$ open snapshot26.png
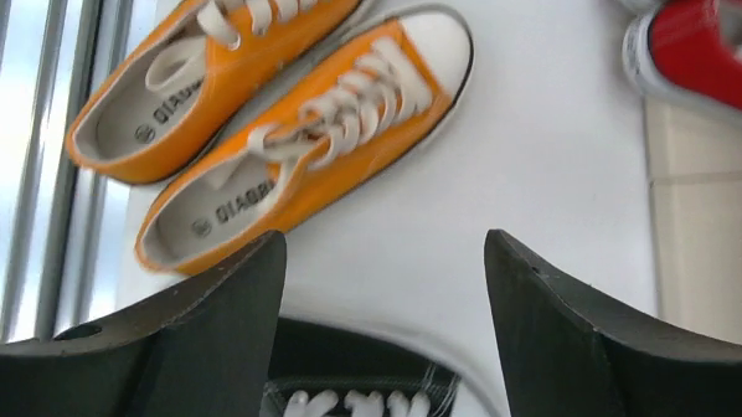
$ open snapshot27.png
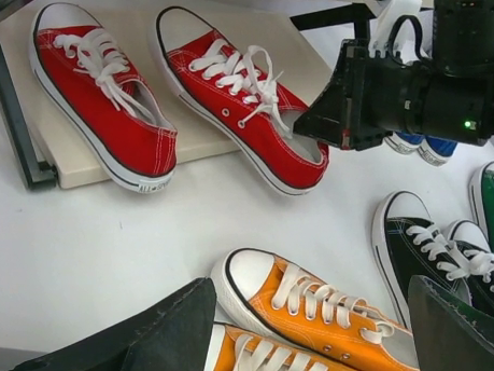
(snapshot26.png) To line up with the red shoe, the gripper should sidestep right.
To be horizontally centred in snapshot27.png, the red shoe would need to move right.
